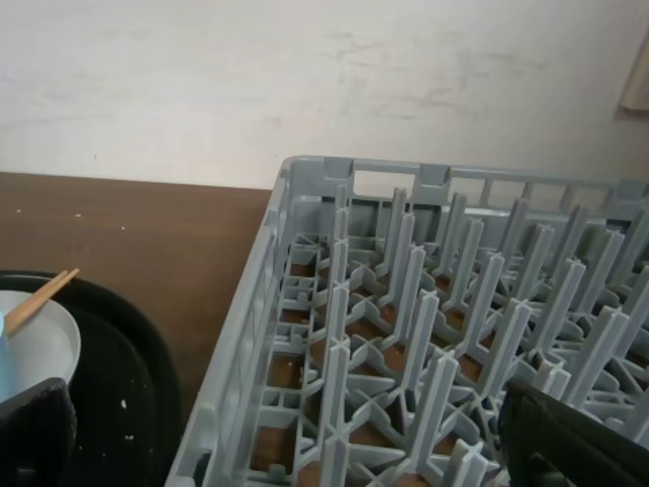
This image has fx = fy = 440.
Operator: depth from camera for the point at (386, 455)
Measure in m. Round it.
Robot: 0.26
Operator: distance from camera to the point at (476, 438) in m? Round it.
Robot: 0.27
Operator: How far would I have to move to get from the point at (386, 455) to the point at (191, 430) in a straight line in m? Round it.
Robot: 0.13
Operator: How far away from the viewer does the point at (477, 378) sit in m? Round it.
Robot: 0.34
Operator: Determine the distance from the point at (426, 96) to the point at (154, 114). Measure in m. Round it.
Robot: 0.36
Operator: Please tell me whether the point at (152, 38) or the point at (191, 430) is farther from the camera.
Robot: point at (152, 38)
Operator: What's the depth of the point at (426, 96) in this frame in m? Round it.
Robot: 0.57
